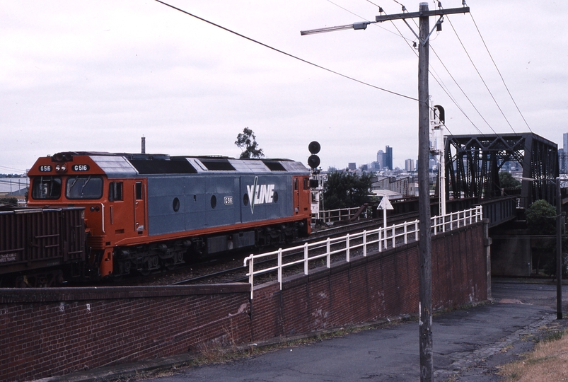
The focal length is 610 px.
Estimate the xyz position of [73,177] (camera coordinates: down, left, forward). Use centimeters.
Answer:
(-38, 582, 1681)

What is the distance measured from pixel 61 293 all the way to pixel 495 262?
59243 mm

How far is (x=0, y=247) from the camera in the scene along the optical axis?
42.5 ft

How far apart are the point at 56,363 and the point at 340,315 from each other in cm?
1080

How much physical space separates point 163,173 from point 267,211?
6738mm

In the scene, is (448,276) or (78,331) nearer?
(78,331)

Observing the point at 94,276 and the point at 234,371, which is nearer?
the point at 234,371

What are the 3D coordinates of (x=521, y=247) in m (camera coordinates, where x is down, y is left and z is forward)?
(5.82, -24.30, 62.06)

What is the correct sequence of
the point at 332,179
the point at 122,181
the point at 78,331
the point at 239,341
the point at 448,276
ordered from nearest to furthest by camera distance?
the point at 78,331, the point at 239,341, the point at 122,181, the point at 448,276, the point at 332,179

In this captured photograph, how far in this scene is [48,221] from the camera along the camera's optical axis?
1434 centimetres

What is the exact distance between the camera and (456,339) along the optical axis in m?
19.1

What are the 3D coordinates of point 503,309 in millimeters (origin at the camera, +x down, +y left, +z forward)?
(6650, -12307, 34062)

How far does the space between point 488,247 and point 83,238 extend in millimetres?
31908

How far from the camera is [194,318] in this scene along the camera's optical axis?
1268 cm

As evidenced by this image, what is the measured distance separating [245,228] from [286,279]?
22.8 feet

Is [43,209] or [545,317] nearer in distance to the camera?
[43,209]

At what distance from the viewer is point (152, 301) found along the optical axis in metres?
11.6

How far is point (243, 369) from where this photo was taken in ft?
37.7

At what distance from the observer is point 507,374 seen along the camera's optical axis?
1334cm

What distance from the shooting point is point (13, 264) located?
43.7ft

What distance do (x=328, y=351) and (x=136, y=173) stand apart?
294 inches

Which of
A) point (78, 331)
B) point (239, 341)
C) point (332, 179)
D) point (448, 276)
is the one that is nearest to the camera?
point (78, 331)

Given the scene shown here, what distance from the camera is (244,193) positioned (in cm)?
2281
